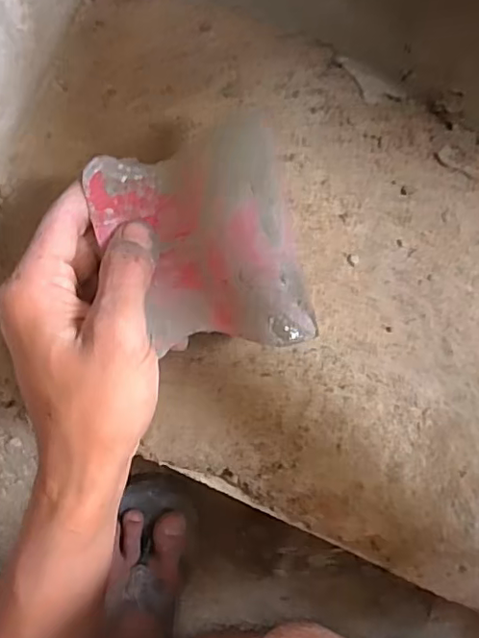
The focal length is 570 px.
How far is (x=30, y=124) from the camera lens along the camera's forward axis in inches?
13.19

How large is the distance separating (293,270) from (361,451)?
0.132m

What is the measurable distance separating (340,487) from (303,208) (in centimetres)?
17.9

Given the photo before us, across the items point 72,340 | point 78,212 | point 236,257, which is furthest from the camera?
point 236,257

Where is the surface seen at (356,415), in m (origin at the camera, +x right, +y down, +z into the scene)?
(0.073, 0.065, 0.372)

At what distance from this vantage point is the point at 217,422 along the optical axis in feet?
1.145

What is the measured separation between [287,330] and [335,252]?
0.280ft

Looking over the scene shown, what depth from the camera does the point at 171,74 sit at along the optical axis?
35.8cm

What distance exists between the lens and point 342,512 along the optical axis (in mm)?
370

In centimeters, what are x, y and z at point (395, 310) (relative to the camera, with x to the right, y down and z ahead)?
(9.9, -0.2, 38.6)

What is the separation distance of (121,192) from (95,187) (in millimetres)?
13

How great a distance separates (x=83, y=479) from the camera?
249mm

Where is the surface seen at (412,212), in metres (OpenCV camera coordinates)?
(0.108, -0.064, 0.392)

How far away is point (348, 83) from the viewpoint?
38.2 cm

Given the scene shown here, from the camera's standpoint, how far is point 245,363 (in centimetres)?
35.5

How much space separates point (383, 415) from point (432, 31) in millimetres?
220

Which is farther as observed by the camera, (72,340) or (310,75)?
(310,75)

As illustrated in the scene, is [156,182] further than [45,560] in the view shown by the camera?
Yes

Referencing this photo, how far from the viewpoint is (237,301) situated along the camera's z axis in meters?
0.307

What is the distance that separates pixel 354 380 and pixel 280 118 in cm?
16.9

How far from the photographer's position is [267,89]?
375mm

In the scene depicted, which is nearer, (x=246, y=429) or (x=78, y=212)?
(x=78, y=212)

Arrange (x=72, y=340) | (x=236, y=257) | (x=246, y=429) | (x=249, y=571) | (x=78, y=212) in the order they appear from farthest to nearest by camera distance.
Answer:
(x=249, y=571) > (x=246, y=429) > (x=236, y=257) > (x=78, y=212) > (x=72, y=340)
